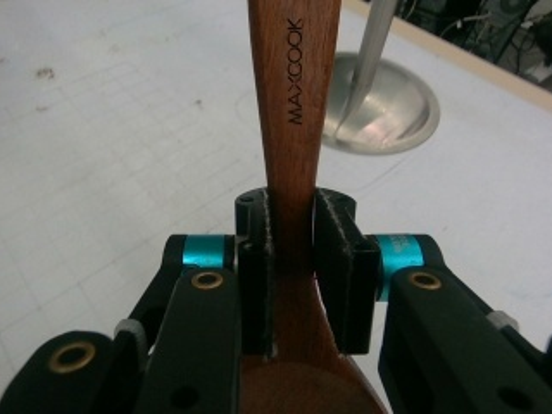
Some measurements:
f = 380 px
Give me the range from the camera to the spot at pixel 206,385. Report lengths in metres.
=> About 0.046 metres.
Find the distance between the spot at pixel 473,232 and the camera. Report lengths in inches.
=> Around 10.7 inches.
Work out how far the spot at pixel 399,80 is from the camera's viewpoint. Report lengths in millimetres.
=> 367 millimetres or so.
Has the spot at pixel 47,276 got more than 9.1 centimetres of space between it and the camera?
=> yes
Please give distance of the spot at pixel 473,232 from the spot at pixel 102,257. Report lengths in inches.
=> Roughly 10.0 inches in a straight line.
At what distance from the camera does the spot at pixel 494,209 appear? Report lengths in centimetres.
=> Depth: 28.6 centimetres.
